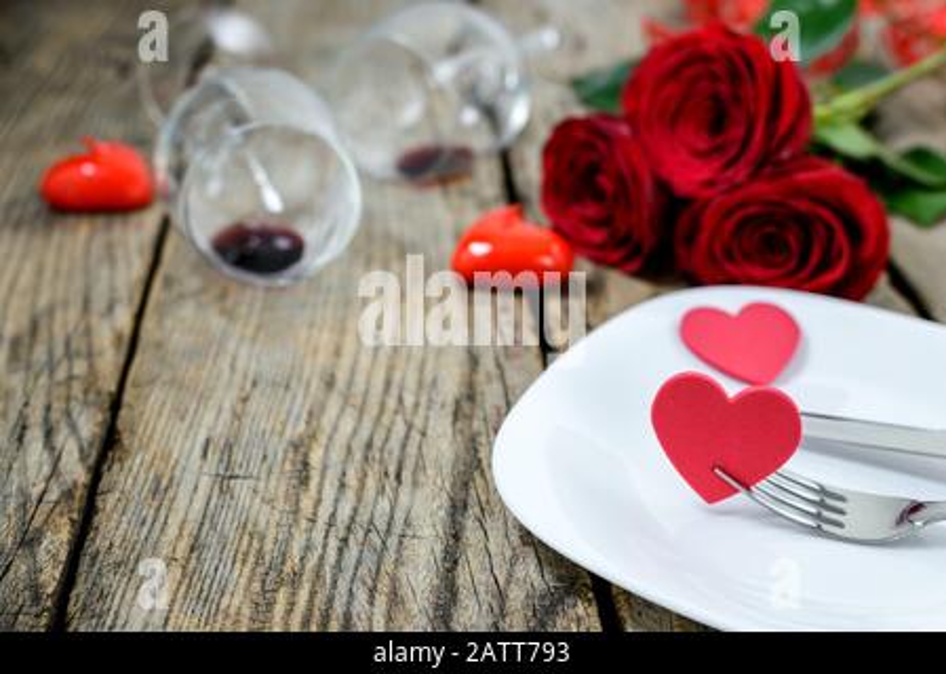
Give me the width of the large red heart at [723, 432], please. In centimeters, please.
approximately 4.7 cm
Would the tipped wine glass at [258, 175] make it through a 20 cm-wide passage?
yes
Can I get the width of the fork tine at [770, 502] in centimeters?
approximately 0.3 cm
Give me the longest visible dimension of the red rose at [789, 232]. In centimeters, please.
approximately 8.0 cm
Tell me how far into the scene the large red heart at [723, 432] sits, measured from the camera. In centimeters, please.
approximately 65.0 cm
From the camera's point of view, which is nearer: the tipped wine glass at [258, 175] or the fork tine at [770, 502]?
the fork tine
